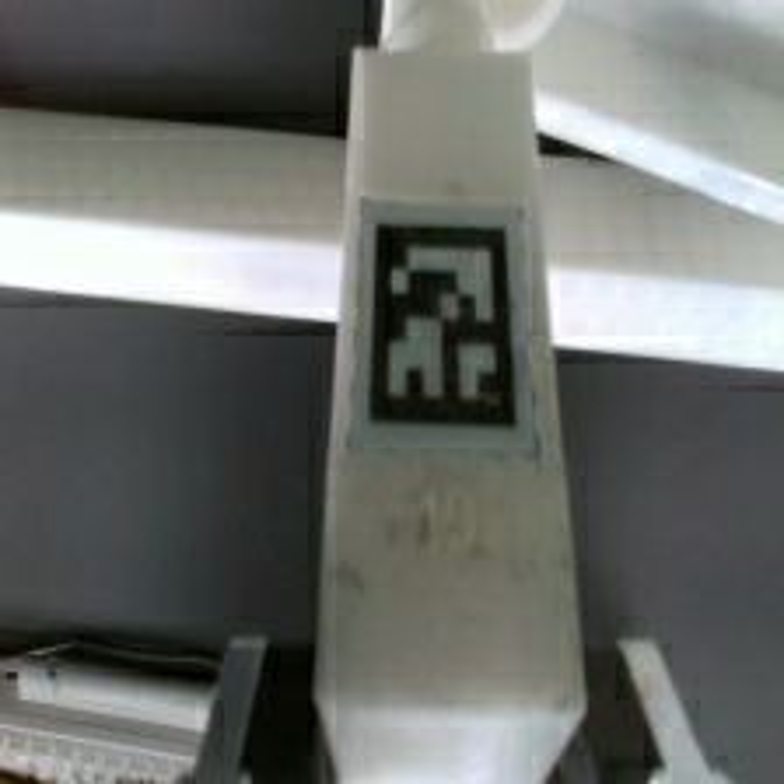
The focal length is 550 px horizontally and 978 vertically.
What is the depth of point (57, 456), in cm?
29.8
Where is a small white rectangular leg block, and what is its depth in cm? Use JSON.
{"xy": [449, 631], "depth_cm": 6.8}
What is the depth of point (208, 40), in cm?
17.5
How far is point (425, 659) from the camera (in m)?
0.07
